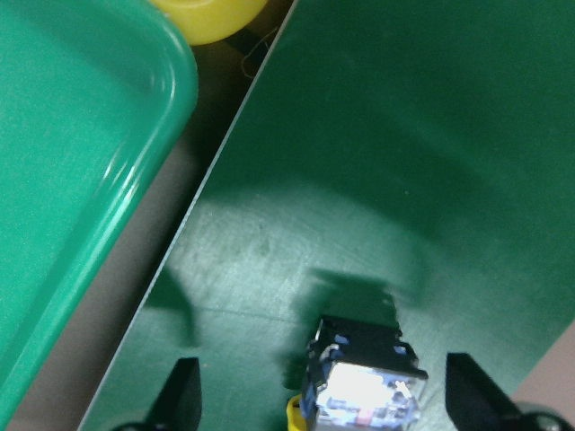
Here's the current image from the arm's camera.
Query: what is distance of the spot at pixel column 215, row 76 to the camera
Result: About 18.9 cm
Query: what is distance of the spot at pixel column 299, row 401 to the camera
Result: About 16.2 cm
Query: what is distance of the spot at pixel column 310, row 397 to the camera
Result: About 14.7 cm
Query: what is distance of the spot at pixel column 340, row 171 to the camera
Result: About 13.8 cm
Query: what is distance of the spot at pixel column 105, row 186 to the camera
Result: About 18.8 cm
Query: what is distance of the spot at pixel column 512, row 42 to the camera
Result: About 12.8 cm
